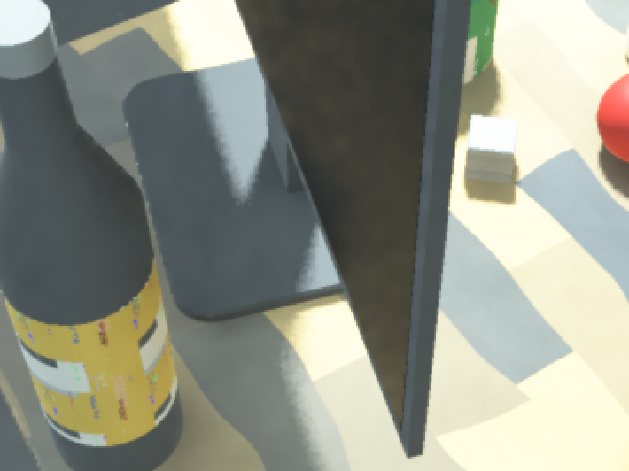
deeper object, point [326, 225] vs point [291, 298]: Point [291, 298].
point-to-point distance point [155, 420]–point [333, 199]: 16 cm.
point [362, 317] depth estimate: 61 cm.
